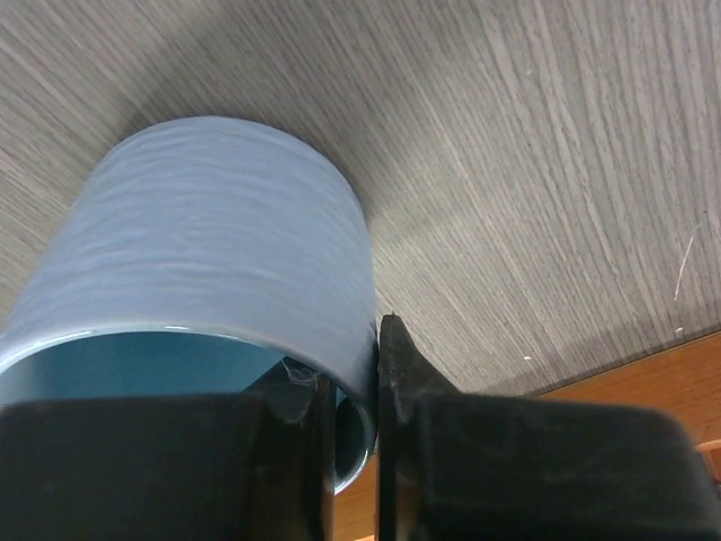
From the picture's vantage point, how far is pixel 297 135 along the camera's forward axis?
0.146 meters

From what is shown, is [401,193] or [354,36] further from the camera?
[401,193]

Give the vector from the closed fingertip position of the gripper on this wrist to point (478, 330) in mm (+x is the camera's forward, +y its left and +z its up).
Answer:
(58, -58, -11)

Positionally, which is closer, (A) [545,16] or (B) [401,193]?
(A) [545,16]

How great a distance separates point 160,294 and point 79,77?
94 mm

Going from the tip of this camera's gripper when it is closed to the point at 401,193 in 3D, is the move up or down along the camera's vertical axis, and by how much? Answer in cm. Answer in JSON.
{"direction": "up", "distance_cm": 4.6}

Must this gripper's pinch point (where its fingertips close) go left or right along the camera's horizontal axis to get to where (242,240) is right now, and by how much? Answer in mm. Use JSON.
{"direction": "left", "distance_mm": 24}

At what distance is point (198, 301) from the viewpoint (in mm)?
83

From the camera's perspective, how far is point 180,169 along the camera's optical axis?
0.367ft

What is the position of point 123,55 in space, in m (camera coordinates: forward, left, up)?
(0.129, 0.071, 0.064)

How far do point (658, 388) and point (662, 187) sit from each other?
10.5cm

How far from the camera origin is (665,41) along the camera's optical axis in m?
0.130

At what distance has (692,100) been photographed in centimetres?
14.1

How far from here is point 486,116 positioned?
0.471 feet

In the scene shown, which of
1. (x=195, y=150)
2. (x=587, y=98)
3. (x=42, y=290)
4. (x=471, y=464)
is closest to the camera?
(x=471, y=464)

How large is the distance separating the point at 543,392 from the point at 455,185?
14.4cm

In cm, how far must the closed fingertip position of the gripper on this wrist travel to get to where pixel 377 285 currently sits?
4.2

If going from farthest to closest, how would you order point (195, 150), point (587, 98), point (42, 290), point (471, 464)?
point (587, 98) > point (195, 150) > point (42, 290) > point (471, 464)

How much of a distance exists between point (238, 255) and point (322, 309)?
0.022 meters

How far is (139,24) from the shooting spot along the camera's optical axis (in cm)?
12.4

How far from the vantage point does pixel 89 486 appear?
30mm

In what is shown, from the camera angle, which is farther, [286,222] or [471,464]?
[286,222]

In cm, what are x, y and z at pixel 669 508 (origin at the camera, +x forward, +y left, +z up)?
(3.0, -2.1, -1.6)

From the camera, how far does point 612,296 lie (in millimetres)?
196

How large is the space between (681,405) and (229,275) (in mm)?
216

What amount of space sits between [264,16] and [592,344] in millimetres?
200

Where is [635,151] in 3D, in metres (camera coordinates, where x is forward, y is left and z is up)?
(0.152, -0.096, 0.042)
